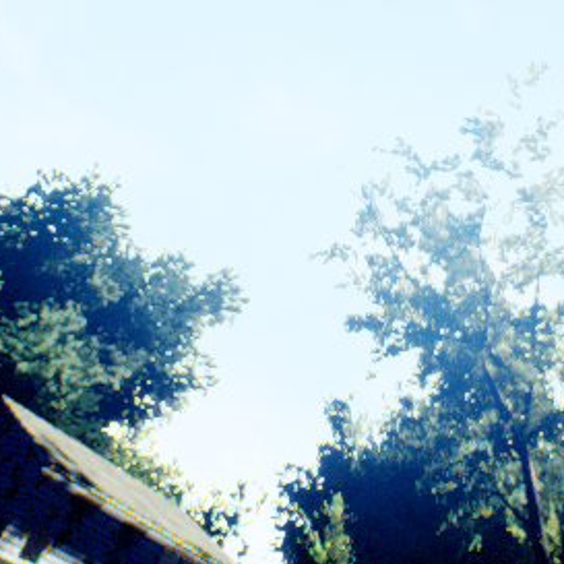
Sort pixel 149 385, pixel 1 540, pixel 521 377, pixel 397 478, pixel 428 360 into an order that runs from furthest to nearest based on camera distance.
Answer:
pixel 397 478 → pixel 149 385 → pixel 1 540 → pixel 428 360 → pixel 521 377

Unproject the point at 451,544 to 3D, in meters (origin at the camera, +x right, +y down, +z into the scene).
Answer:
(16.26, 23.14, 65.83)

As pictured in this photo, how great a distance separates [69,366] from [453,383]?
83.1ft

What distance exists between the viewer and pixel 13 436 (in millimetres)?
30117

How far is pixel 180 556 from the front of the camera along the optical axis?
31.5 meters

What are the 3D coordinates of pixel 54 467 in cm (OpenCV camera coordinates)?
(-745, 591, 2632)

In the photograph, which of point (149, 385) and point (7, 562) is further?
point (149, 385)

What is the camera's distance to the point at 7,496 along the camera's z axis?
27647 millimetres

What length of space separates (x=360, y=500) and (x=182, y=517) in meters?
44.8

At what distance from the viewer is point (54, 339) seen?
40.0 meters

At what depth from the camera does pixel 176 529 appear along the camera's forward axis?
3069cm

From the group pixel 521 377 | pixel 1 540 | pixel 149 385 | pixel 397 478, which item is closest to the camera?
pixel 521 377

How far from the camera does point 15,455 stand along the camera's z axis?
95.5ft

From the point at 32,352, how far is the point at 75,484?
1429 centimetres

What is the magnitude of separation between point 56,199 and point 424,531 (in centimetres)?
4900

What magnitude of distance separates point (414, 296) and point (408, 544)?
5289cm

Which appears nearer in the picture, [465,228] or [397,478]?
[465,228]

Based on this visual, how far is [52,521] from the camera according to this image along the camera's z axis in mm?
27818

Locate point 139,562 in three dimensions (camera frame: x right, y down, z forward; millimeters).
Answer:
(-5078, 10328, 30025)

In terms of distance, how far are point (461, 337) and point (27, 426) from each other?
16.8 meters

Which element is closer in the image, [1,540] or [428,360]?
[428,360]

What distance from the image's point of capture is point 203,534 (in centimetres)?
3479

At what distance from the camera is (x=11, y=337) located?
44.0 metres
